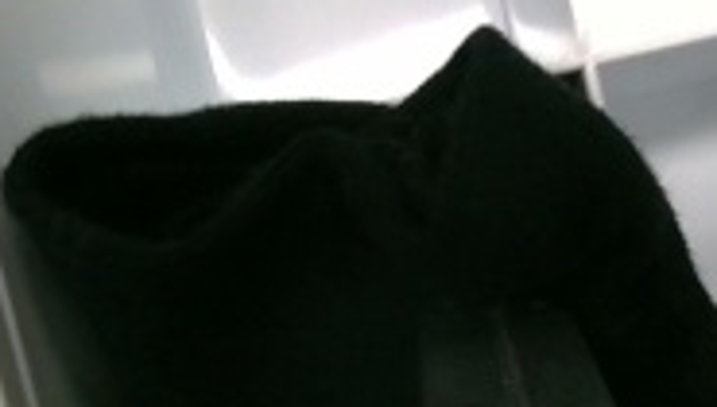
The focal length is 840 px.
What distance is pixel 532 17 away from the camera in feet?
0.422

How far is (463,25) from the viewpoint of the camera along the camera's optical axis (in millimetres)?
151

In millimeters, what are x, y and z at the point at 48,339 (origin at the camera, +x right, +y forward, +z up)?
(-30, 83, -13)

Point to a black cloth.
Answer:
(362,315)

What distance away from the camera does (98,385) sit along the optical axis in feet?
0.299

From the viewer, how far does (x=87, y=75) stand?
102 millimetres

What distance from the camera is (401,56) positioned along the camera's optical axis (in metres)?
0.152

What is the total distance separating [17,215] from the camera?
0.242 feet

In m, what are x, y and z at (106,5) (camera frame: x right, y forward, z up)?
(-0.035, 0.124, 0.027)

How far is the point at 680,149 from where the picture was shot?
147 millimetres

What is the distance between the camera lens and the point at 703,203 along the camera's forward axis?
146 millimetres
